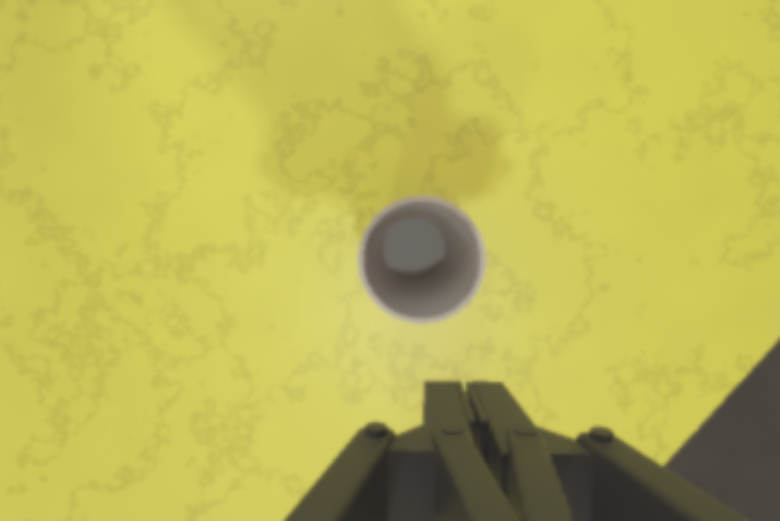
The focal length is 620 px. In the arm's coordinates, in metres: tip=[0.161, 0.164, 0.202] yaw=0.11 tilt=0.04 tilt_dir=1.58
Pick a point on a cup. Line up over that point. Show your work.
Cup: pixel (421, 260)
Spot straight below the gripper: (414, 286)
Gap right in the picture ≈ 0.006 m
Gap up in the picture ≈ 0.016 m
Picture right, in the arm's axes = (cos(yaw), sin(yaw)) = (cos(0.11), sin(0.11)) = (0.994, 0.110)
Picture up, in the arm's axes = (-sin(yaw), cos(yaw)) = (-0.110, 0.994)
Move = gap right * picture right + gap up * picture up = 0.006 * (0.994, 0.110) + 0.016 * (-0.110, 0.994) = (0.004, 0.017) m
New position = tip + move = (0.161, 0.164) + (0.004, 0.017) = (0.165, 0.181) m
Distance to move = sqrt(0.004^2 + 0.017^2) = 0.017 m
Lined up before moving (within 0.02 m)? 0.017 < 0.02, so yes
